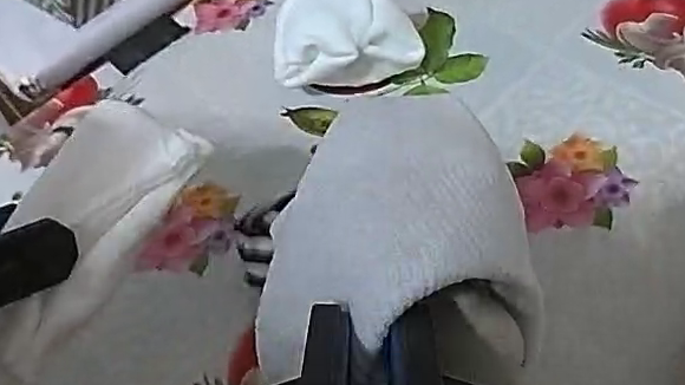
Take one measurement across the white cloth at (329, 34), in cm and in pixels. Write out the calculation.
Physical span ~ 6.7 cm
Opposite edges: (276, 36), (419, 33)
Span in the image = sqrt((419 - 276)**2 + (36 - 33)**2) = 143 px
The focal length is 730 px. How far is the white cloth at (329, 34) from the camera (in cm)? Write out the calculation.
Distance from the camera = focal length * physical span / span in the image = 730 * 6.7 / 143 = 34.2 cm
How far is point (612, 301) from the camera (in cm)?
25.2
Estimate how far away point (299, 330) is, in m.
0.126
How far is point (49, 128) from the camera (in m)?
0.391
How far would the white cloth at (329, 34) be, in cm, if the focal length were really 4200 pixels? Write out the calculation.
Distance from the camera = focal length * physical span / span in the image = 4200 * 6.7 / 143 = 196.8 cm
